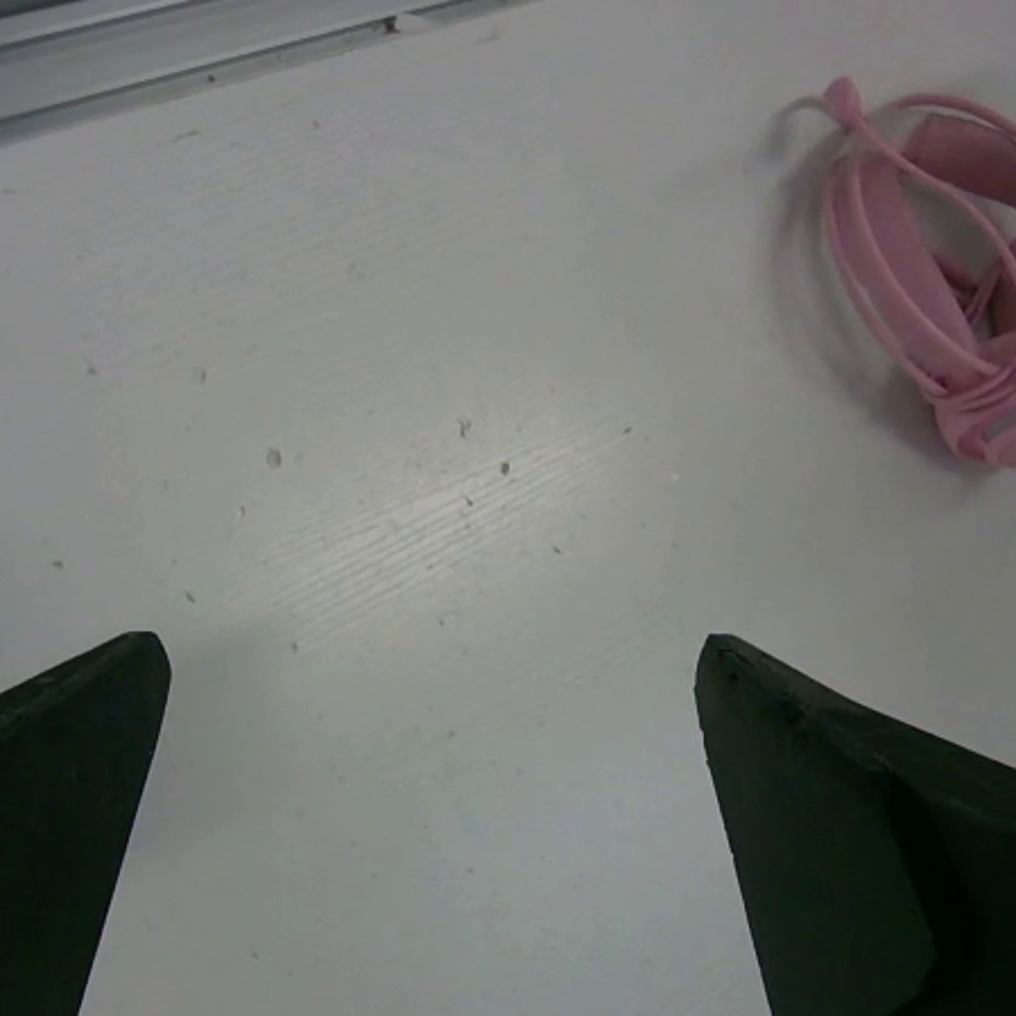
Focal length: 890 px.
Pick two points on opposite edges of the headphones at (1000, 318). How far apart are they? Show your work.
Real size ≈ 19.7 cm
Opposite edges: (1000, 116), (1000, 465)
Apparent size = 465 - 116 = 349 px
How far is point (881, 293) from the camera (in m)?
0.446
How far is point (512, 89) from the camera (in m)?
0.436
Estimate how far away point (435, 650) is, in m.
0.410
